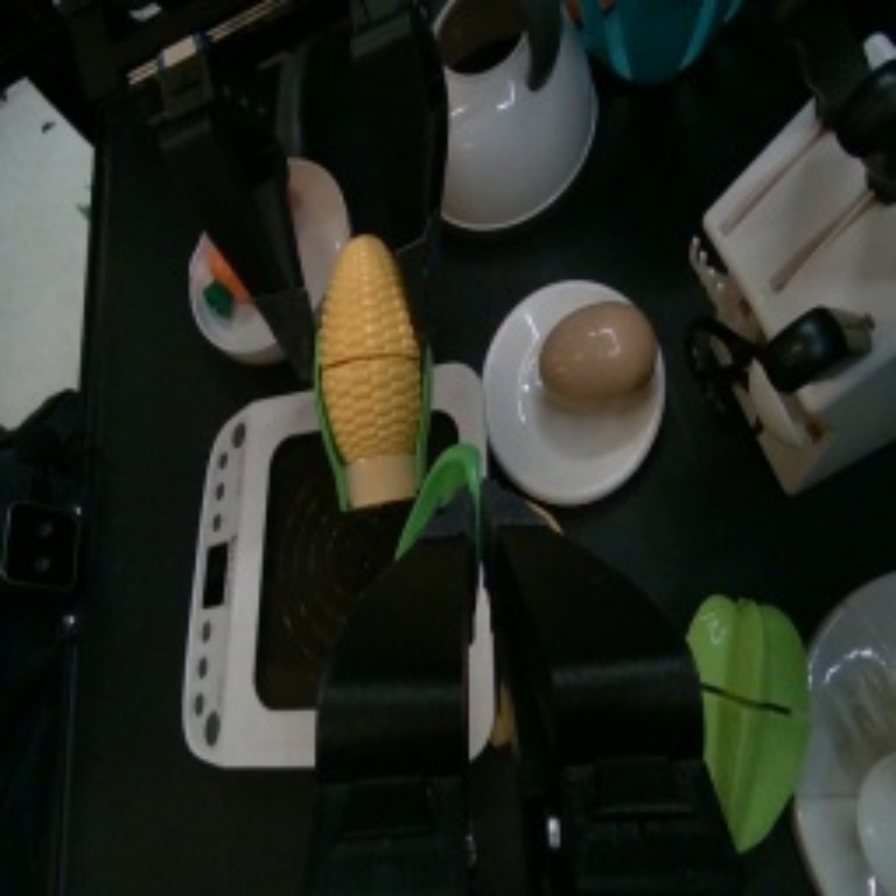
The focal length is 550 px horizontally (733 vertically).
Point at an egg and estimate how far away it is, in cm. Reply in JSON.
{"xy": [579, 379], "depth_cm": 27.6}
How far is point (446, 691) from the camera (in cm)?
7.2
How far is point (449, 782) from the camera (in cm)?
7.1
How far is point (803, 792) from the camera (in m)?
0.225
